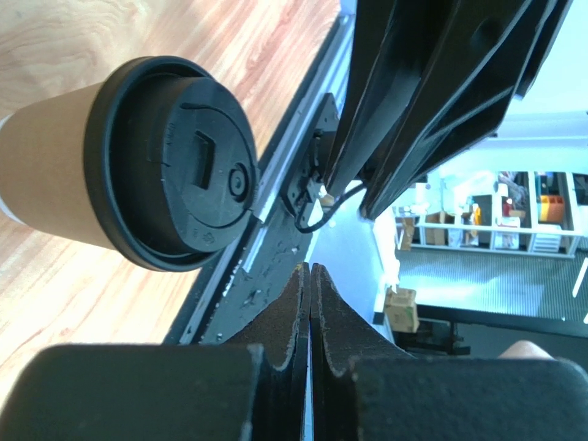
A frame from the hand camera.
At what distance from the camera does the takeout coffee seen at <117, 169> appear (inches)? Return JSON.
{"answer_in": 5.6}
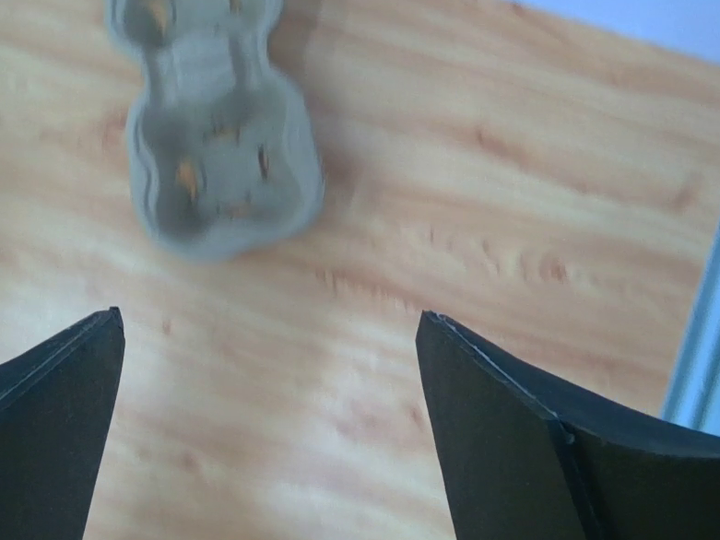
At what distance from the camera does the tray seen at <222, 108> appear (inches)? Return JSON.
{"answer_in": 13.2}
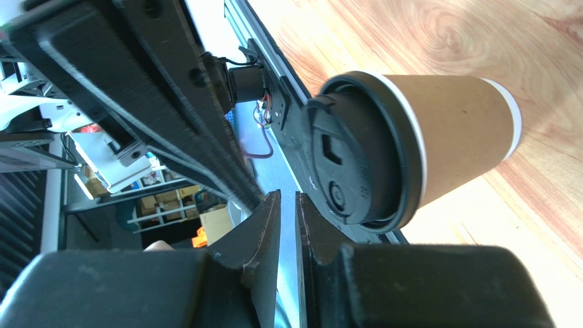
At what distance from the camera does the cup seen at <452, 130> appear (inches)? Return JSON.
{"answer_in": 5.4}
